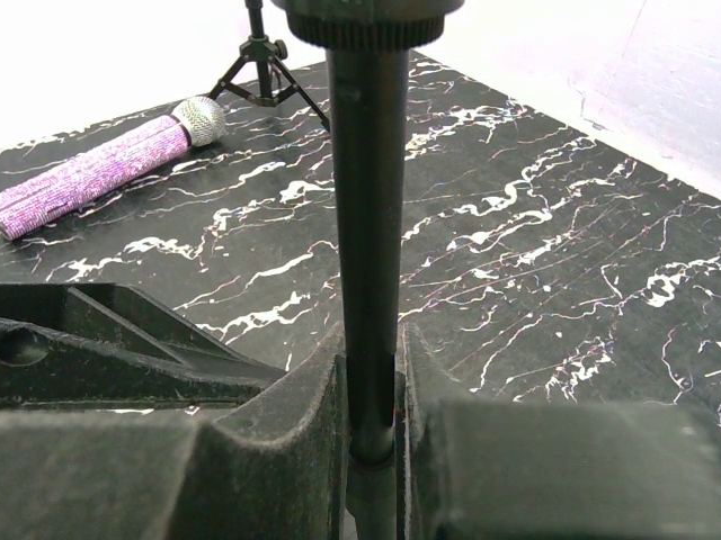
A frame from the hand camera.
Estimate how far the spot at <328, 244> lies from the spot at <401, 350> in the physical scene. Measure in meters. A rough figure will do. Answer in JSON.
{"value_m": 0.33}
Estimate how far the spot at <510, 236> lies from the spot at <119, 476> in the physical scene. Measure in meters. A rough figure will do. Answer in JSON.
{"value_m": 0.44}
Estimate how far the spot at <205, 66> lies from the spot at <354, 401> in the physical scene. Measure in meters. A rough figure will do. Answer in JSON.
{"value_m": 0.65}
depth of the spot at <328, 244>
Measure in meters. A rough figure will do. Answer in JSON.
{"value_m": 0.44}
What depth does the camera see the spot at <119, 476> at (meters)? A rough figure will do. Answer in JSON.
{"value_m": 0.03}
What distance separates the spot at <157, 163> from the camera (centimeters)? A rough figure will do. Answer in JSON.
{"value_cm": 51}
